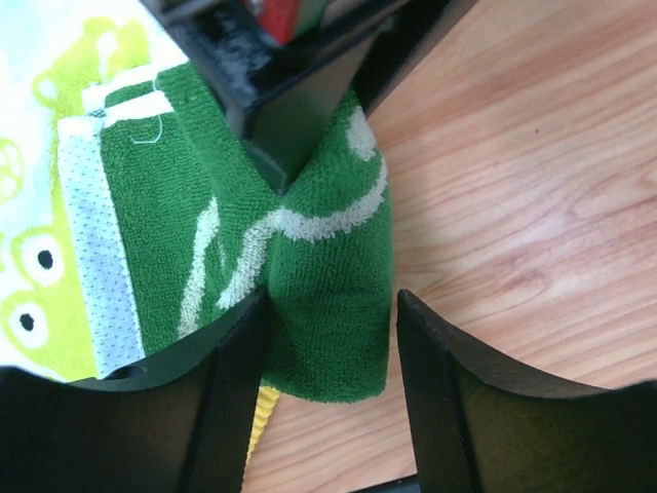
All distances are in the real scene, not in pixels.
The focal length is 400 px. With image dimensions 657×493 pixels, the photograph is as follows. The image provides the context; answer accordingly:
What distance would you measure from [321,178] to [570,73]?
0.322ft

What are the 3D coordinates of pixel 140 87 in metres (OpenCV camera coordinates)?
(-0.078, -0.064, 0.158)

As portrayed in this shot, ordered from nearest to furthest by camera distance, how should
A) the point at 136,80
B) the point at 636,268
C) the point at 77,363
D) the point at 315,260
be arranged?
1. the point at 315,260
2. the point at 636,268
3. the point at 136,80
4. the point at 77,363

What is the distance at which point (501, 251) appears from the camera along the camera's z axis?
14.5cm

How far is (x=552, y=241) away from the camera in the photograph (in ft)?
0.46

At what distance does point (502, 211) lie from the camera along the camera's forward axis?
0.14 meters

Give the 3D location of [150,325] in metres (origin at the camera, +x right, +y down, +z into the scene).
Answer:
(-0.072, 0.030, 0.156)

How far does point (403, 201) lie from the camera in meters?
0.15

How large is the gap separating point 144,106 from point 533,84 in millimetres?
144

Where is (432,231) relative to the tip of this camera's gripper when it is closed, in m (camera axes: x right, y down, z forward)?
(0.037, -0.027, 0.001)

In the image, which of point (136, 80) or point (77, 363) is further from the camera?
point (77, 363)

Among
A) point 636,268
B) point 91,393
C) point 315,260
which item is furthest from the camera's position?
point 636,268

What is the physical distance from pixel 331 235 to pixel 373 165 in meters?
0.02

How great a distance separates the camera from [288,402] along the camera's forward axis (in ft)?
0.56

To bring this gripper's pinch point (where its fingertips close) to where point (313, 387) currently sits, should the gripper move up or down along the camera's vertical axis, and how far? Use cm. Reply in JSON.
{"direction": "down", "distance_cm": 2.4}

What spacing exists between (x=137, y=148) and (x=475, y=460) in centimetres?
15.3

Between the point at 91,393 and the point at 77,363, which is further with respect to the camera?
the point at 77,363

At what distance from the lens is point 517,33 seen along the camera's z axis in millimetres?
137

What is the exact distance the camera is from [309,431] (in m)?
0.17

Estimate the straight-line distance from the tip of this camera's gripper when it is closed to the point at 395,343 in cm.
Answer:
3.1

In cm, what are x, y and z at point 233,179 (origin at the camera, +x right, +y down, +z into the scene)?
(-3.1, -2.1, 12.2)

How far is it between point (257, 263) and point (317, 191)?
0.04 metres

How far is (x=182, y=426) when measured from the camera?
0.222 feet

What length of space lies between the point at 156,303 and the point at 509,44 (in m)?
0.16

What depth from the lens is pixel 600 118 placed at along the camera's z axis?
13.4 centimetres

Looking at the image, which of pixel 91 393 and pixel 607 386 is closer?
pixel 91 393

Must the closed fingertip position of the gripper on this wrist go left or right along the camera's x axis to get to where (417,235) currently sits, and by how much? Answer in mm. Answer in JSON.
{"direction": "right", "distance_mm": 32}
